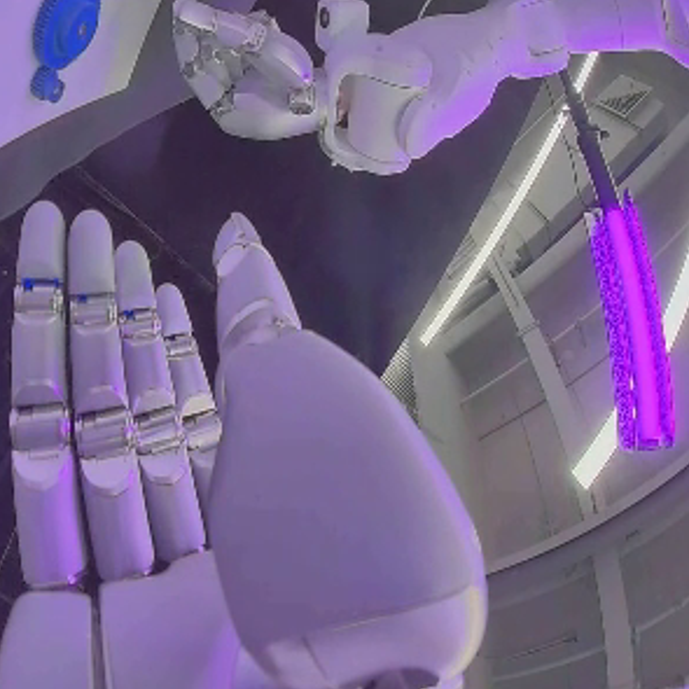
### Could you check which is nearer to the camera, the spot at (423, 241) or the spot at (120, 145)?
The spot at (423, 241) and the spot at (120, 145) differ in depth, and the closer of them is the spot at (120, 145).

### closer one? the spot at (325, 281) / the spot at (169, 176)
Between the spot at (325, 281) and the spot at (169, 176), the one that comes first in depth is the spot at (169, 176).

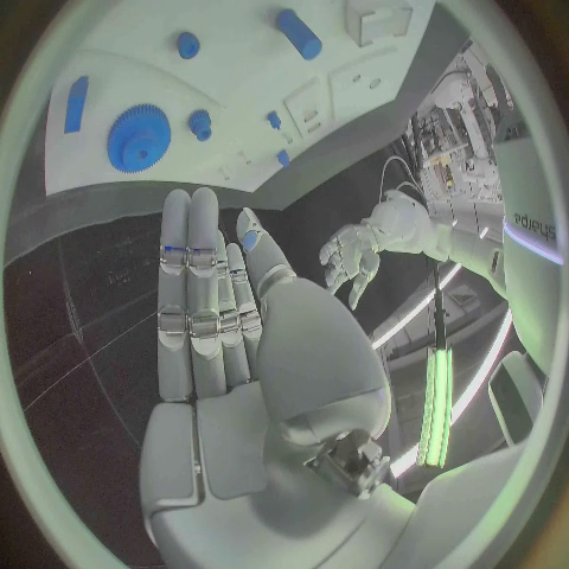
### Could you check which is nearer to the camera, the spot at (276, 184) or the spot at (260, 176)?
The spot at (276, 184) and the spot at (260, 176) differ in depth, and the closer of them is the spot at (260, 176).

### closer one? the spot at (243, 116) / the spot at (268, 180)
Between the spot at (243, 116) and the spot at (268, 180), the one that comes first in depth is the spot at (243, 116).

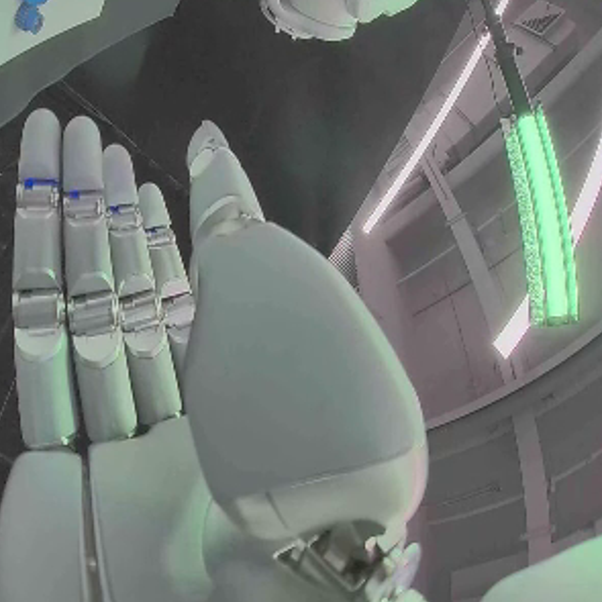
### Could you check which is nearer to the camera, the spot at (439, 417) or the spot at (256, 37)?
The spot at (439, 417) and the spot at (256, 37) differ in depth, and the closer of them is the spot at (256, 37).

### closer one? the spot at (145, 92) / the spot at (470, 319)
Between the spot at (145, 92) and the spot at (470, 319), the one that comes first in depth is the spot at (145, 92).

